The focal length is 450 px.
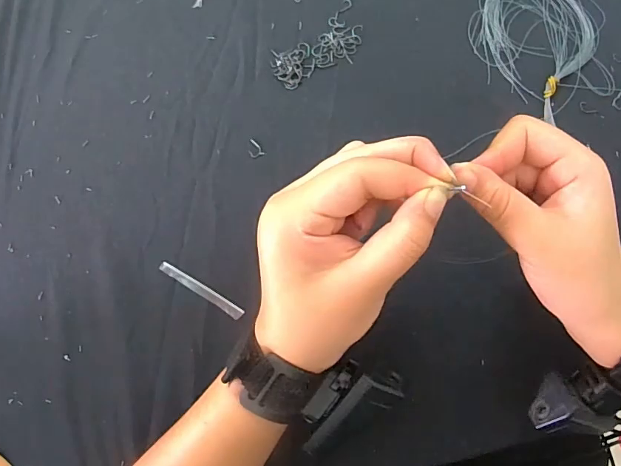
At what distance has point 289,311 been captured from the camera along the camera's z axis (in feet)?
0.699

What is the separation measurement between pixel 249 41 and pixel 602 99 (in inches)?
12.50

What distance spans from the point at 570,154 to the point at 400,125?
0.157 meters

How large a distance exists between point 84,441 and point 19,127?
312 mm

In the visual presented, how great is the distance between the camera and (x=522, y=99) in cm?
32.8

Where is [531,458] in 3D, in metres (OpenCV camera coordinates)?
(0.218, 0.226, 0.367)

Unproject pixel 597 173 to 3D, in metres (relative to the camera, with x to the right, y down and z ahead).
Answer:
(0.146, -0.026, 0.193)

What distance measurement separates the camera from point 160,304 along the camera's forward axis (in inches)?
12.82

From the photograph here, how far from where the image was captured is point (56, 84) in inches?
15.27

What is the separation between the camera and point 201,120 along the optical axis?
1.167 ft

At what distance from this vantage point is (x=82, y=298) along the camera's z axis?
0.332 meters

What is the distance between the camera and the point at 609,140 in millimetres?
310

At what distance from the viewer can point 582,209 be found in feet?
0.633

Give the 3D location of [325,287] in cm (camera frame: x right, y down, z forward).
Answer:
(0.7, 2.4, 20.4)

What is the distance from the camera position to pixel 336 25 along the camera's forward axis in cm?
36.3
